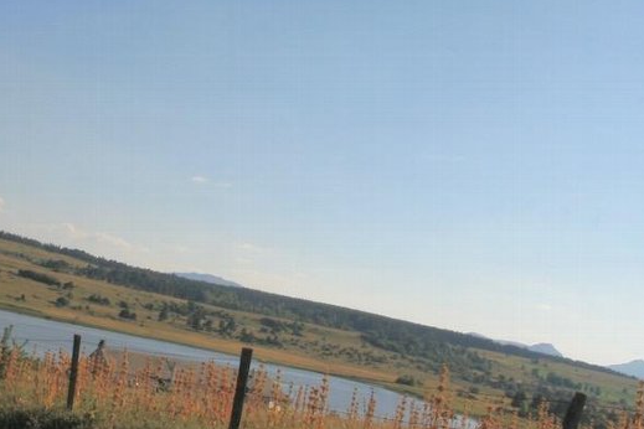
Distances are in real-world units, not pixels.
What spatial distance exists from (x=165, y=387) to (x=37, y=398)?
8.54ft

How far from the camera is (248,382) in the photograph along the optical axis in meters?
13.1

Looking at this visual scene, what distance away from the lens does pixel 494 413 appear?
38.0 ft

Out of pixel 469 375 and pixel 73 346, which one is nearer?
pixel 73 346

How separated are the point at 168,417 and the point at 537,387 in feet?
191

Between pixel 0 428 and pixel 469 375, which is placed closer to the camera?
pixel 0 428

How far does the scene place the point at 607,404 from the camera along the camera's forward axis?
12375 millimetres

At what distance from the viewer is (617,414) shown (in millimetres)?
12031

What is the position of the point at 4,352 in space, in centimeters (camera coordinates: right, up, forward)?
(-713, -313, 1880)

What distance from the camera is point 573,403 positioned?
919 centimetres

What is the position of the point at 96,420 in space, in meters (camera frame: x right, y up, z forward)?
(-3.47, -3.18, 13.04)

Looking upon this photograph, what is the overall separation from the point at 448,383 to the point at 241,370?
2.71m

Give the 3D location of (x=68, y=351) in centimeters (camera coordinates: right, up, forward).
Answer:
(-569, -310, 1901)

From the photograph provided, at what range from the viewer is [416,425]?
1228 cm

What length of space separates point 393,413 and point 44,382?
707 cm

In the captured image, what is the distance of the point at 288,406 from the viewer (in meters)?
12.9

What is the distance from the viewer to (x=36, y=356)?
18.6 m

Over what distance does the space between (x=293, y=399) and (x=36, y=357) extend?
7.54 m

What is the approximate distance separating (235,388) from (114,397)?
2.52 m

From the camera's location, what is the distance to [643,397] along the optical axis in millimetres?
10414
